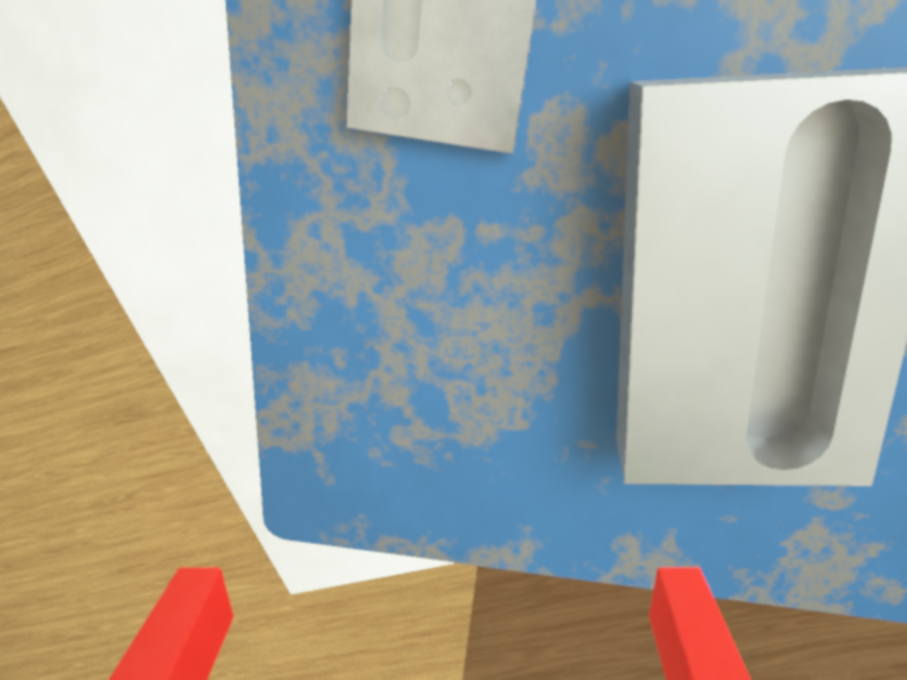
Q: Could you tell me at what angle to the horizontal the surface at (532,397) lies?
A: ~0°.
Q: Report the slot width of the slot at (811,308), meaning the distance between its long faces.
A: ~4.4 centimetres.
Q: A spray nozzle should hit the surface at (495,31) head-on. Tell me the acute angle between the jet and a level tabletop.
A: ~90°.
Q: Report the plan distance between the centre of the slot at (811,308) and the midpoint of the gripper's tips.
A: ~14.8 centimetres.
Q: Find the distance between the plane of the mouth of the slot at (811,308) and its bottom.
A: ~3.1 centimetres.
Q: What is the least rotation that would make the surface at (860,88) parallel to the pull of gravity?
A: ~90°.
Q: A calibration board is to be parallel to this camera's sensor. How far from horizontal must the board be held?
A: ~26°.
